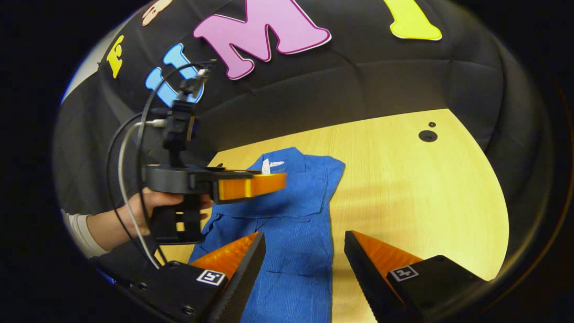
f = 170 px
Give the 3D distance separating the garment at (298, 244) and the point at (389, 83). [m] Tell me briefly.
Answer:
Estimated: 0.524 meters.
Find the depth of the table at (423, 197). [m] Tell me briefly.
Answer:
Looks like 0.245 meters.
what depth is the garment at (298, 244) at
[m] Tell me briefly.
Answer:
Around 0.294 meters.
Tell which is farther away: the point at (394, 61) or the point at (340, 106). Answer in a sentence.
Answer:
The point at (340, 106) is further.
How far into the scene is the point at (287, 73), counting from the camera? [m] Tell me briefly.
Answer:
Maybe 0.429 meters.
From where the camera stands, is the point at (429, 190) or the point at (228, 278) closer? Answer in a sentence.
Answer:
The point at (228, 278) is in front.
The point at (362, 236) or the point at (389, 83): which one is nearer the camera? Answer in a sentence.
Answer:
Pretty sure it's the point at (362, 236).
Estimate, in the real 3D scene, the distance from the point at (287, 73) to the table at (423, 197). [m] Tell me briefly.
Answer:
Just about 0.493 meters.
